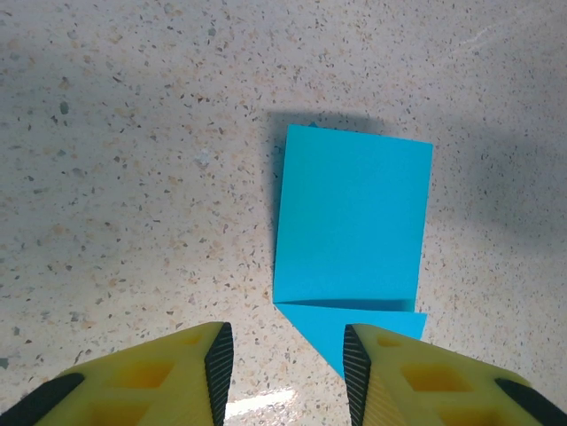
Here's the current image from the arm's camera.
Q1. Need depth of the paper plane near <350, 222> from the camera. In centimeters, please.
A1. Roughly 20.3 centimeters from the viewpoint.

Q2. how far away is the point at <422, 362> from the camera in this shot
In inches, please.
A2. Maybe 2.7 inches.

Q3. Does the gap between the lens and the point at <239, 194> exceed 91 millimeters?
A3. Yes

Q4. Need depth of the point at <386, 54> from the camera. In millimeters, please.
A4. I'd estimate 253 millimeters.

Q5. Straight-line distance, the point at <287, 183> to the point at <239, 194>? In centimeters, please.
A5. Around 2.7 centimeters, point to point.

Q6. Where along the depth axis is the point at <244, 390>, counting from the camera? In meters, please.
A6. The point at <244, 390> sits about 0.180 meters away.

